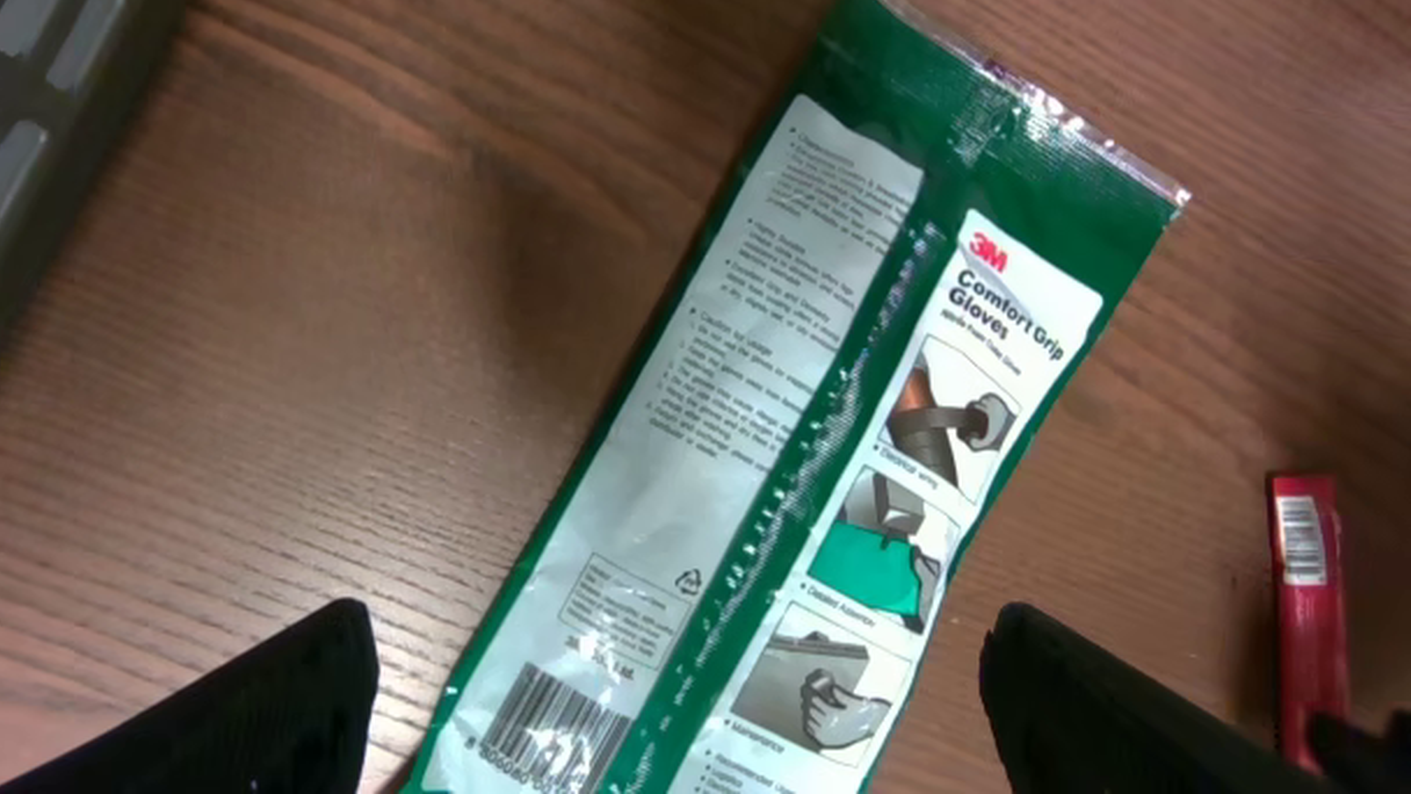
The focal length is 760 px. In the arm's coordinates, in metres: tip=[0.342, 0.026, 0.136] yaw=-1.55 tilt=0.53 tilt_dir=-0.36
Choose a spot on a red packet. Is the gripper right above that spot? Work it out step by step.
Red packet: pixel (1305, 514)
Where the gripper would land: (576, 502)
Offset right in the image ~ 0.281 m
Offset up in the image ~ -0.012 m
Image right, in the arm's axes = (cos(yaw), sin(yaw)) = (cos(-1.55), sin(-1.55)) = (0.021, -1.000)
Image up, in the arm's axes = (-sin(yaw), cos(yaw)) = (1.000, 0.021)
Move = offset right * image right + offset up * image up = 0.281 * (0.021, -1.000) + (-0.012) * (1.000, 0.021) = (-0.006, -0.281) m
Goal = tip + move = (0.342, 0.026) + (-0.006, -0.281) = (0.336, -0.255) m
Length of the move = sqrt((-0.006)**2 + (-0.281)**2) = 0.281 m
Lined up (within 0.02 m)? 0.281 >= 0.02, so no
